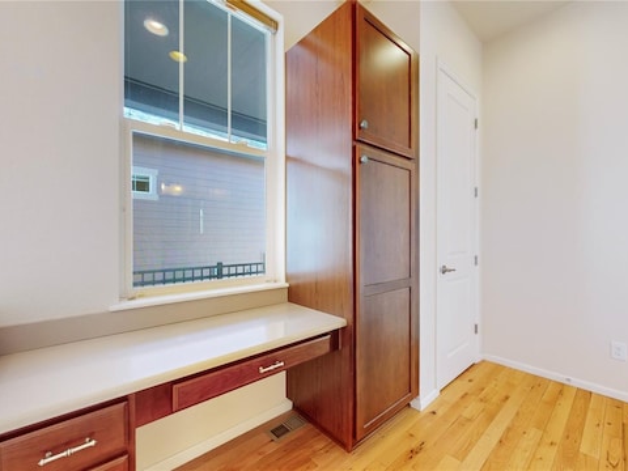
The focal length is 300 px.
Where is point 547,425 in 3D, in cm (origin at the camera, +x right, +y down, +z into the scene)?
(141, 114, 169)

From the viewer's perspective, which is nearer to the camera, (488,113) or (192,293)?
(192,293)

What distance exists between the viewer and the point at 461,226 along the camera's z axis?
7.82ft

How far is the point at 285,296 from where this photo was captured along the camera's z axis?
6.40 ft

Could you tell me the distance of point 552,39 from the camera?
2.25 m

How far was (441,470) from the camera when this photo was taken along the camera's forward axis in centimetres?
142

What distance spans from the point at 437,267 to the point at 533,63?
1.92 m

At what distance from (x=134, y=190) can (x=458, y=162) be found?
2.24 meters

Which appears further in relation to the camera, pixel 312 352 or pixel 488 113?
pixel 488 113

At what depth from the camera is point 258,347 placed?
1.22 m

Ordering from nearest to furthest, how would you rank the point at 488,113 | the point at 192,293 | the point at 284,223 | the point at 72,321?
the point at 72,321 < the point at 192,293 < the point at 284,223 < the point at 488,113

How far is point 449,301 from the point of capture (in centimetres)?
224

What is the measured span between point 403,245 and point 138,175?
1487mm

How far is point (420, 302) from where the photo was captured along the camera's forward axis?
1.93 metres

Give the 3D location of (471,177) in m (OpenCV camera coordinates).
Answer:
(1.39, -0.51, 2.52)

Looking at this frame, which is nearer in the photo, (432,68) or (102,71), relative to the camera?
(102,71)

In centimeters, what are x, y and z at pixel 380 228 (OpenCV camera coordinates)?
(38, -4, 166)

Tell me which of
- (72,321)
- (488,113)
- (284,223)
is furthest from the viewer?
(488,113)

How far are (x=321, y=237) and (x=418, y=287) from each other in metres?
0.75

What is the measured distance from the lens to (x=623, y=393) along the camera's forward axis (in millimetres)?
1909

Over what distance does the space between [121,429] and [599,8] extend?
3638mm

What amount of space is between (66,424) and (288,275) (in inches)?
48.8

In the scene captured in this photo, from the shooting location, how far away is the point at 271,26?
1938mm
